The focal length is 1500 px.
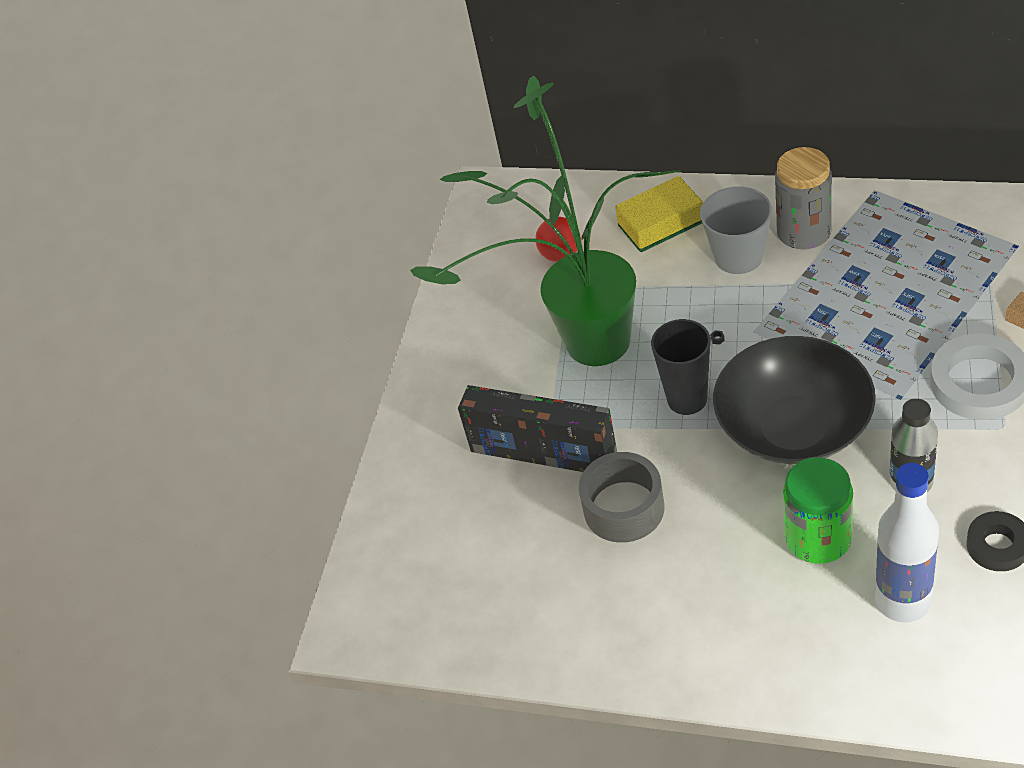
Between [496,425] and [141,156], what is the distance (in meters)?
2.235

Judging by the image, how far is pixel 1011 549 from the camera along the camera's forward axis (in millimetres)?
1630

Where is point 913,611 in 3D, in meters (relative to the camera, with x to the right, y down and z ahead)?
(0.429, 0.243, 1.599)

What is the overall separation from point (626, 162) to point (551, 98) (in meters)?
0.167

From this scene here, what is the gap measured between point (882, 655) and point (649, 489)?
33.5cm

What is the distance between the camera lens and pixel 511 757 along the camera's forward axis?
255.1cm

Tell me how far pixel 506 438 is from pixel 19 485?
1.665 metres

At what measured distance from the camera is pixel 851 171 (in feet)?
7.556

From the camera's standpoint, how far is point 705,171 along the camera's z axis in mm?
2368

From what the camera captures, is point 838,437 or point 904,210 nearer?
point 838,437

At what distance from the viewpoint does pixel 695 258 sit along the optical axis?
2004 millimetres

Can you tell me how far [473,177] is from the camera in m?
1.805

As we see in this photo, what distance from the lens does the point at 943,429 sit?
1766 millimetres

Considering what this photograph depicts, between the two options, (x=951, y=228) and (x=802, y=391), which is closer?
(x=802, y=391)

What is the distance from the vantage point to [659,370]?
179.1 cm

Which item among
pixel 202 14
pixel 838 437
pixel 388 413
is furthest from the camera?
pixel 202 14

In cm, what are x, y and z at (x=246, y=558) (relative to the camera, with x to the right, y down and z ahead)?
(-51.5, 33.8, 290.5)
